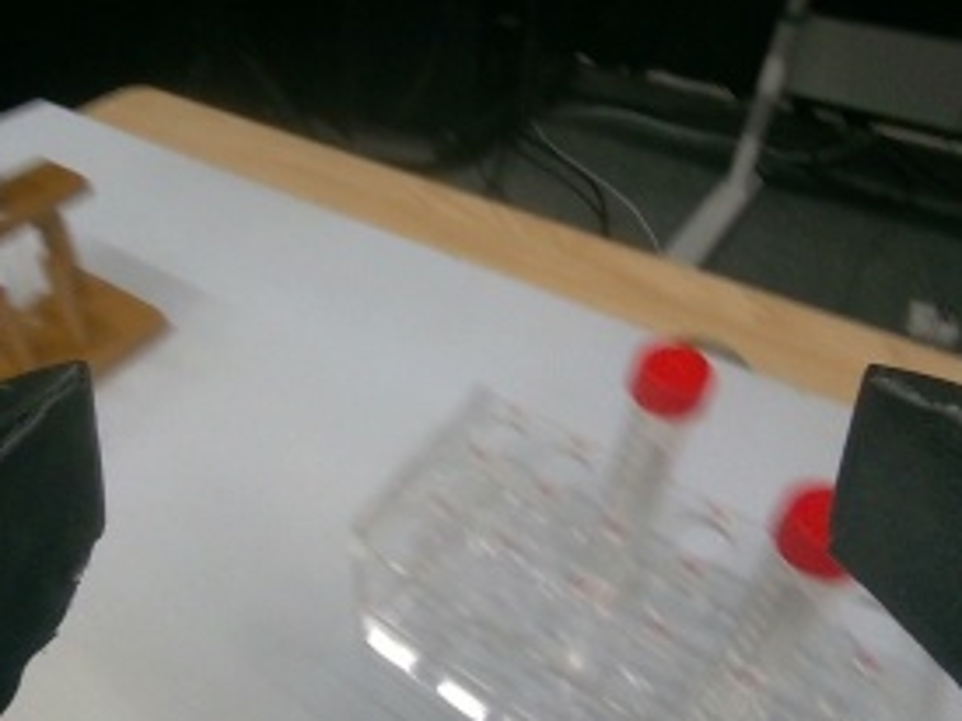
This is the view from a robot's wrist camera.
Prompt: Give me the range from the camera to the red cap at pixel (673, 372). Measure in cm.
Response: 20.3

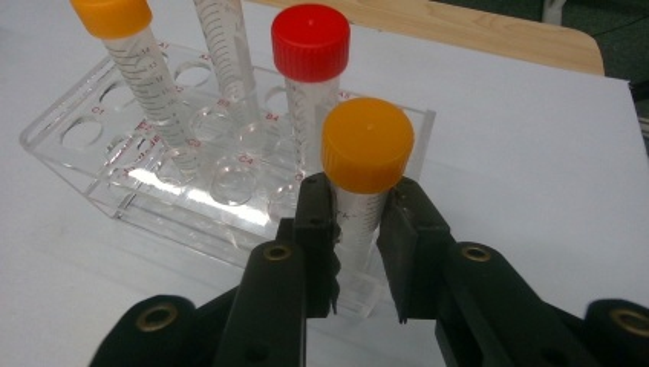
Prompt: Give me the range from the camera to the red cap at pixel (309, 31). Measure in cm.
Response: 8.4

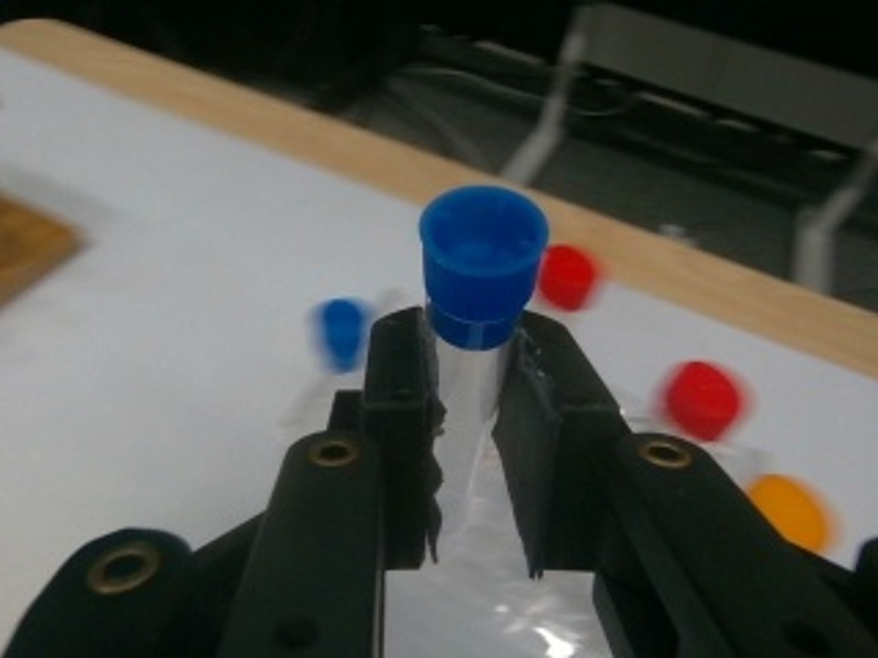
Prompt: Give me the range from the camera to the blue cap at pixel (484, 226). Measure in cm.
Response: 6.9

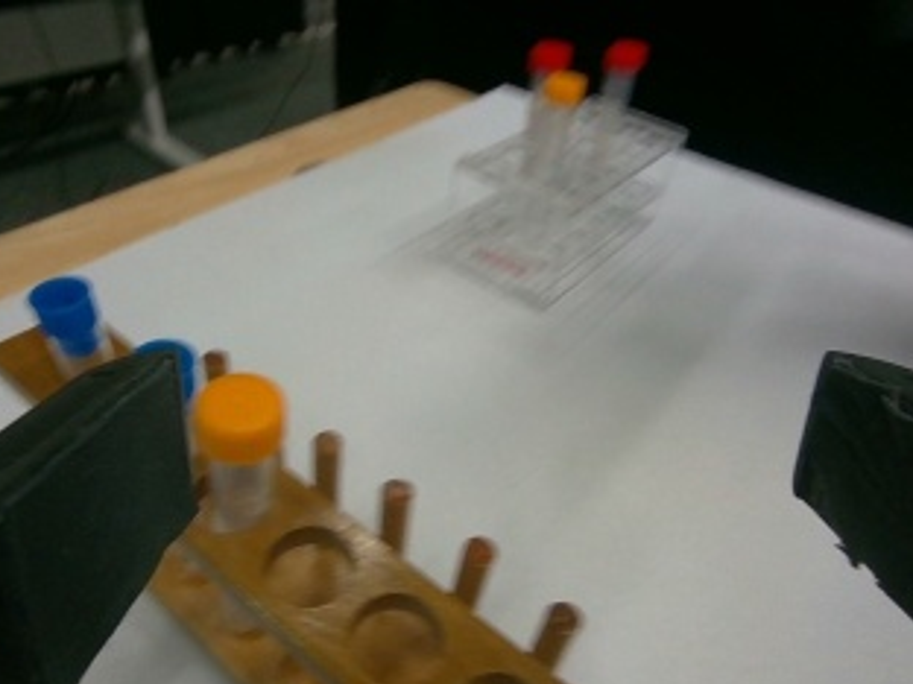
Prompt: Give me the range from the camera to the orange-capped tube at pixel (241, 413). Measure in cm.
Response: 14.7

